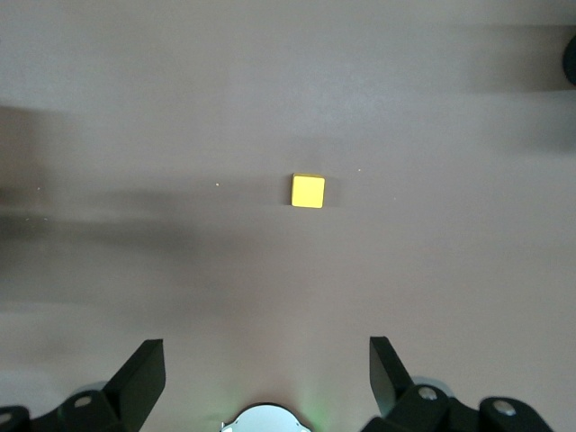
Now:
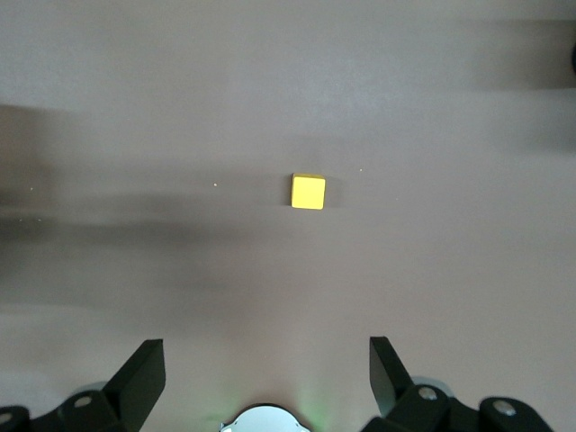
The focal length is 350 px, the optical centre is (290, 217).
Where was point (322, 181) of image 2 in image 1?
[322, 180]
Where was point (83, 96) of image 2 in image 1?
[90, 99]
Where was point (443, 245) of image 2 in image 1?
[440, 244]
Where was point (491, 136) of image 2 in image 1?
[486, 137]
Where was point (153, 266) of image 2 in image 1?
[156, 265]
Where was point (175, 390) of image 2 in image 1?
[177, 389]
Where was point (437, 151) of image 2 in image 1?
[434, 152]
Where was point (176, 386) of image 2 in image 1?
[178, 385]
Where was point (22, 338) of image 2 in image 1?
[26, 337]
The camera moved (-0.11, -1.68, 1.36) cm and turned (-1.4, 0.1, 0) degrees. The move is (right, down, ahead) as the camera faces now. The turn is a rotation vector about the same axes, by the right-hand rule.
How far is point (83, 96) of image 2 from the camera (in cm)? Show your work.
Match in image 1: (90, 99)
Lens distortion: small
With the camera's turn undone = (90, 99) rotated by (1.4, -0.1, 0) degrees = (87, 89)
Shift in y = 89 - 96 = -7 px, too small to triangulate
Depth by eye ~ 55.1 cm
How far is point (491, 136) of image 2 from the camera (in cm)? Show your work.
Match in image 1: (486, 137)
Lens distortion: small
With the camera's turn undone = (486, 137) rotated by (1.4, -0.1, 0) degrees = (486, 128)
Shift in y = 128 - 136 = -8 px, too small to triangulate
Depth by eye ~ 57.5 cm
